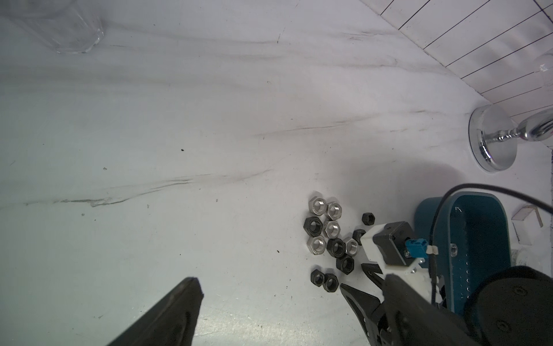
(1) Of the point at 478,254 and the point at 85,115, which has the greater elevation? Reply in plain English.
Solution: It's the point at 478,254.
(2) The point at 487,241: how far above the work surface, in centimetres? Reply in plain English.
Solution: Its height is 4.3 centimeters.
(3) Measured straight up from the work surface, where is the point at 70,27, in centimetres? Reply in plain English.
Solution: It's 2.7 centimeters up.
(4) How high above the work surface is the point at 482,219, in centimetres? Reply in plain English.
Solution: It's 4.2 centimeters up.
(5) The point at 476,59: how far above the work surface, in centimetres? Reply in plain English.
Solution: It's 4.3 centimeters up.
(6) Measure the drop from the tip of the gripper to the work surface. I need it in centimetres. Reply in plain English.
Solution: The drop is 16.2 centimeters.
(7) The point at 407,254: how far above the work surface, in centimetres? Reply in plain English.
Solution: Its height is 11.5 centimeters.
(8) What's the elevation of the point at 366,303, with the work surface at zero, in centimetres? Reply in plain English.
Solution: It's 6.9 centimeters up.
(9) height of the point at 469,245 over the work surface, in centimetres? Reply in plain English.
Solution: Its height is 1.7 centimeters.
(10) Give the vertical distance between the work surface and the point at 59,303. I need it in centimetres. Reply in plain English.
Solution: Its height is 0.0 centimeters.
